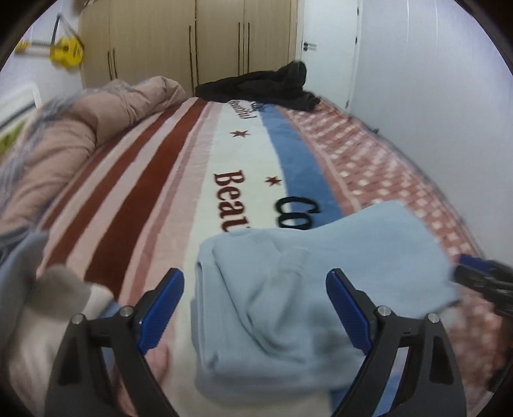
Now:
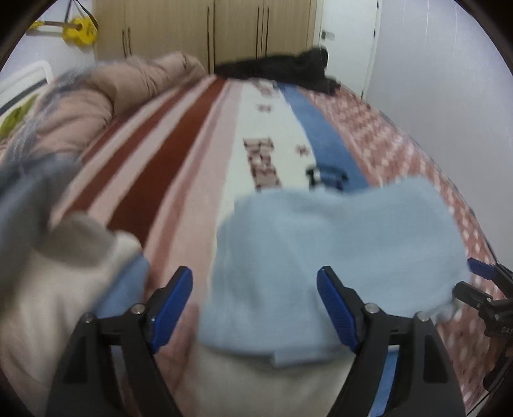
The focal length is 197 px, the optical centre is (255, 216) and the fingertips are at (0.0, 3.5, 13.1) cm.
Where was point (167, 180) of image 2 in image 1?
[141, 221]
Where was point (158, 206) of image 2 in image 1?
[132, 251]
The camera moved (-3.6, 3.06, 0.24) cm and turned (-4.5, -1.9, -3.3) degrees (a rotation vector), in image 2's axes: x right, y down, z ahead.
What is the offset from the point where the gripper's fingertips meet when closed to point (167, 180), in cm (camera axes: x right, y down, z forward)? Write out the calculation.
Same point in image 1: (141, 221)
Lens distortion: too large to triangulate
Depth ~ 26.5 cm
Right of the camera ~ -12.8 cm
Down from the camera ~ -5.2 cm
Offset = (right, down, depth) - fingertips = (-12.8, -5.2, 26.5) - (0.0, 3.5, 13.1) = (-12.8, -8.7, 13.4) cm
Between the fingers? no
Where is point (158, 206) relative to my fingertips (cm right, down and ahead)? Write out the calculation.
Same point in image 1: (132, 251)
Lens distortion: too large to triangulate
Depth ~ 22.9 cm
Right of the camera ~ -12.3 cm
Down from the camera ~ -1.2 cm
Offset = (right, down, depth) - fingertips = (-12.3, -1.2, 22.9) - (0.0, 3.5, 13.1) = (-12.3, -4.7, 9.8) cm
Between the fingers? no
